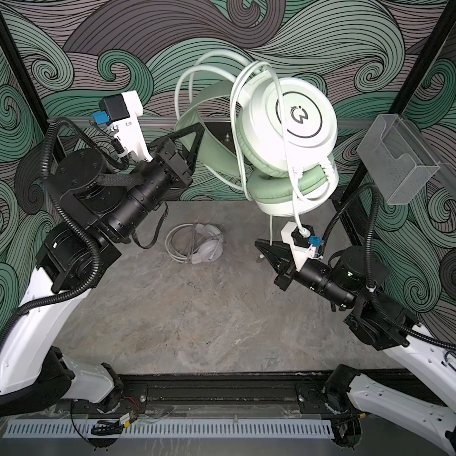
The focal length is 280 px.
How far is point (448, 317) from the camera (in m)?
0.77
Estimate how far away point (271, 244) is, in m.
0.56
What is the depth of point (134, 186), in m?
0.36
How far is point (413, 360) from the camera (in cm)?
42.9
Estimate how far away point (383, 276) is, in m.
0.42
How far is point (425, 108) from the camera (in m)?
0.85
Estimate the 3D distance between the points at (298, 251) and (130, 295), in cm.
65.8
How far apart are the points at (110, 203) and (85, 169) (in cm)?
4.6
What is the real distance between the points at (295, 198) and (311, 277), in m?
0.29
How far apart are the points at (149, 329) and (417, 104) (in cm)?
111.1
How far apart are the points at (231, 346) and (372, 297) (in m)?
0.52
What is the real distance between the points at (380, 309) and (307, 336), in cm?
50.4
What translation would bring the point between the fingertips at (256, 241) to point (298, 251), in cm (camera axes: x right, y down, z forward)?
5.2, 1.1, -10.8
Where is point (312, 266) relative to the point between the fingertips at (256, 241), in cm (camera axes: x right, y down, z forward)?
9.0, 4.3, -7.3
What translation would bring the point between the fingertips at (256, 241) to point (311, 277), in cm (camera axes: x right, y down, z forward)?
8.7, 6.2, -7.7
